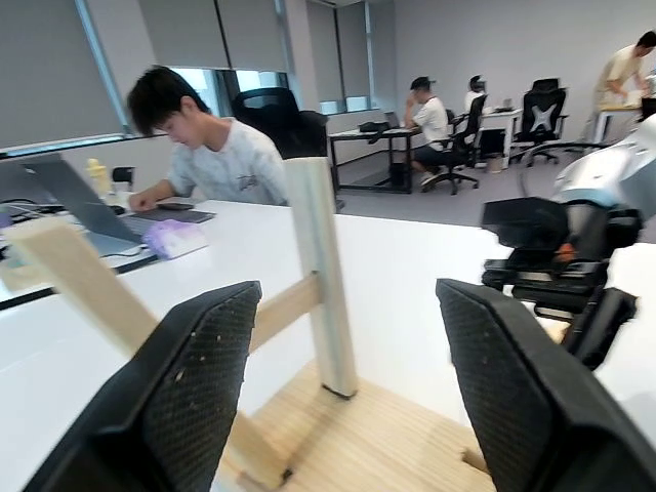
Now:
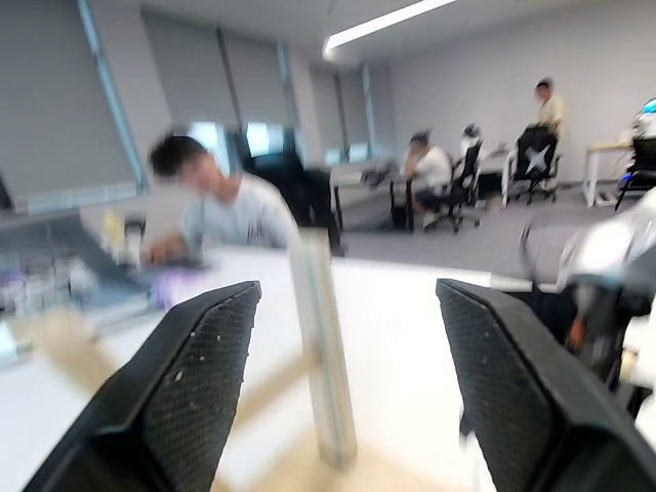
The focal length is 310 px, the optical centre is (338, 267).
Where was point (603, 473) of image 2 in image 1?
on the gripper
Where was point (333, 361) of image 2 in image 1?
[339, 298]
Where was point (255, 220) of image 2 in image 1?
[248, 168]
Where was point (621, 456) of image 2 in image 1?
on the gripper
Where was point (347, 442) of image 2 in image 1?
[350, 377]
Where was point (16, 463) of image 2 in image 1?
[14, 400]
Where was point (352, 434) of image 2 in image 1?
[354, 370]
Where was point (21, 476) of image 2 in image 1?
[19, 412]
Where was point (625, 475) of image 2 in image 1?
on the gripper
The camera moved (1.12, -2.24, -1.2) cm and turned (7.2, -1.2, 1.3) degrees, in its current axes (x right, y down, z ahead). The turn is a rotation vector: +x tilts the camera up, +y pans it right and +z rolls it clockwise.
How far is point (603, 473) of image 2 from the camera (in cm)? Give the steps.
Same point in image 1: it moves with the camera, so can't triangulate
Depth by eye ≈ 4.7 cm
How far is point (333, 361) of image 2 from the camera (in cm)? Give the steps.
Same point in image 1: (339, 298)
Lens distortion: small
Corrected for the turn = (339, 298) rotated by (-7.2, 1.2, -1.3) degrees = (347, 338)
Parallax in y = 338 − 361 = -23 px
Pixels from centre = 338 − 267 = 71 px
Depth = (focal length × move down − pixels from centre × move ahead) ÷ parallax = (310 × (-2.24) − 71 × (-1.2)) ÷ (-23) = (-694.4 − (-85.2)) ÷ (-23) = -609.2 ÷ (-23) = 26.5 cm
